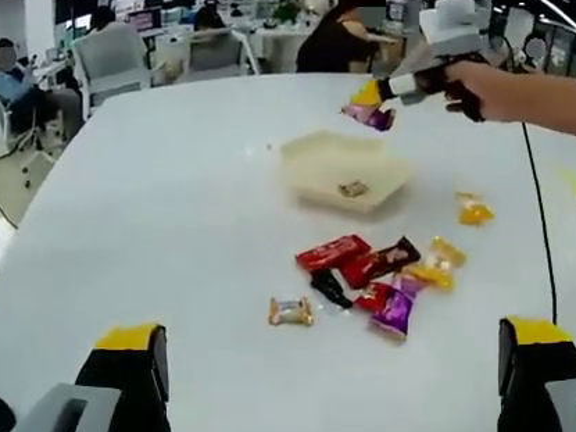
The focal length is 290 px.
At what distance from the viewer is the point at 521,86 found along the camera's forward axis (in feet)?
0.715

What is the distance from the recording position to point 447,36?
0.242 metres

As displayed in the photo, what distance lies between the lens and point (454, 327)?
0.252m

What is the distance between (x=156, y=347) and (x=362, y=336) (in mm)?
215

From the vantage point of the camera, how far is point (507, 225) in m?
0.365

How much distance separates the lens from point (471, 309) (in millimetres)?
266

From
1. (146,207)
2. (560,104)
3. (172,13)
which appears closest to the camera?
(560,104)

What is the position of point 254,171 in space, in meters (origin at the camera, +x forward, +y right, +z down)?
(0.477, -0.055, -0.072)

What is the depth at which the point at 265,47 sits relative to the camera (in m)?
2.981

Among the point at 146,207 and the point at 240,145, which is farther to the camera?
the point at 240,145

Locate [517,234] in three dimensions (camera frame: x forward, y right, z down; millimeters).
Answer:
(348, 344, 37)

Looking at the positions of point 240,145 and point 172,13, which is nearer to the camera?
point 240,145

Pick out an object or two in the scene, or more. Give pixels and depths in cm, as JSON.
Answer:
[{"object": "shallow beige container", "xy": [344, 171], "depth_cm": 46.9}, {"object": "white table", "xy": [153, 207], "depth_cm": 40.4}]

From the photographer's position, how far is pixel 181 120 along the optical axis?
656 millimetres

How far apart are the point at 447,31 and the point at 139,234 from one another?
45.3cm

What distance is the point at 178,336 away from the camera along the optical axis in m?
0.255

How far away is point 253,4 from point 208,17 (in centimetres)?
457.1

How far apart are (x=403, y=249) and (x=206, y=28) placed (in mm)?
1819
